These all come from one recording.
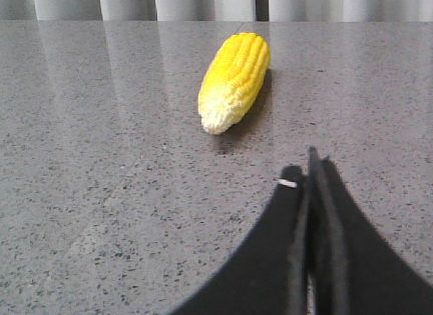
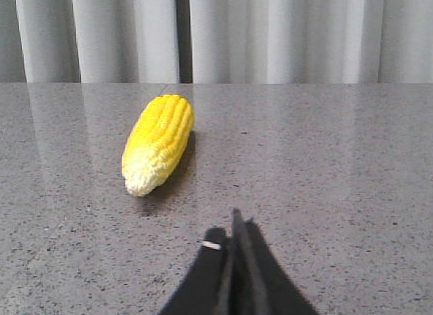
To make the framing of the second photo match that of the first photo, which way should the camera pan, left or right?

Left.

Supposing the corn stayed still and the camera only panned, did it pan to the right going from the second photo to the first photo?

No.

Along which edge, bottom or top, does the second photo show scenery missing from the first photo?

Top.

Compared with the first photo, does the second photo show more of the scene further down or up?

Up.

